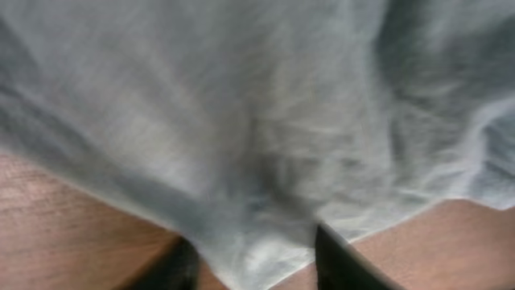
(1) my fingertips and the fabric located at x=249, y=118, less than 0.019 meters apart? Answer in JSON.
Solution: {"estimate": false}
